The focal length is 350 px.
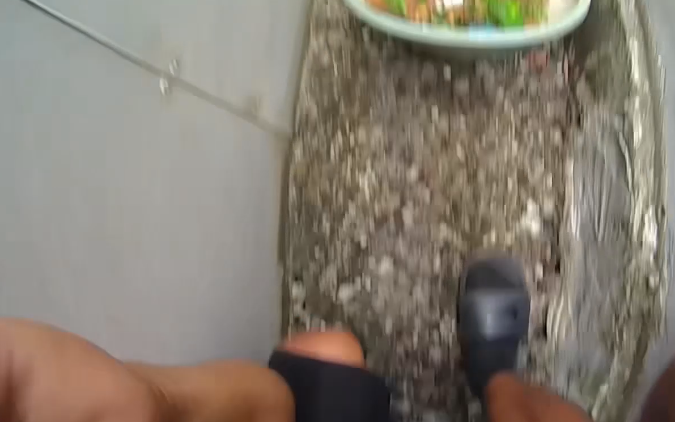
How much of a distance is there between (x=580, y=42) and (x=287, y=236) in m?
0.602

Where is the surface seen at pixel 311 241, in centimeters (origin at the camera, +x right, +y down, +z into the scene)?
(-4.4, 5.1, 59.1)

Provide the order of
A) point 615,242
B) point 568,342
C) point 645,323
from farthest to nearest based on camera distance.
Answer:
point 568,342
point 615,242
point 645,323

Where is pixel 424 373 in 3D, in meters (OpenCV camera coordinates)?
(0.146, 0.301, 0.574)

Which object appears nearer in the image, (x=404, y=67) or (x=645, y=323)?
(x=645, y=323)

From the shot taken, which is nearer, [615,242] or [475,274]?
[615,242]

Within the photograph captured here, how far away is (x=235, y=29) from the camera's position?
0.324 metres

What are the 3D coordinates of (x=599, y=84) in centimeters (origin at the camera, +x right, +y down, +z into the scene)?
(38.4, -17.6, 38.1)

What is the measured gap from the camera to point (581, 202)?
446 mm

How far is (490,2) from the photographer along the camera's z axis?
15.89 inches

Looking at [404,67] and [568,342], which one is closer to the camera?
[568,342]

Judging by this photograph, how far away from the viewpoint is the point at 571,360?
42.9 centimetres

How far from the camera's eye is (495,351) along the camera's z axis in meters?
0.480

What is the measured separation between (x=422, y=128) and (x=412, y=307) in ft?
1.005

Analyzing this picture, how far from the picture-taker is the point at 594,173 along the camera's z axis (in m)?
0.407

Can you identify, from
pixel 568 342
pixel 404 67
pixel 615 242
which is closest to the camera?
pixel 615 242

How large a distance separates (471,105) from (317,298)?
0.423m

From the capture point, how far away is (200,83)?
0.957 feet

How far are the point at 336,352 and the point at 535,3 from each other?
590mm

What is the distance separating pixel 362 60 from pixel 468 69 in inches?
7.41

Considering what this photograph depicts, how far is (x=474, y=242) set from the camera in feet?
1.789

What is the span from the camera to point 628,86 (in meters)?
0.314

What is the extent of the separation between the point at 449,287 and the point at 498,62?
1.317 ft
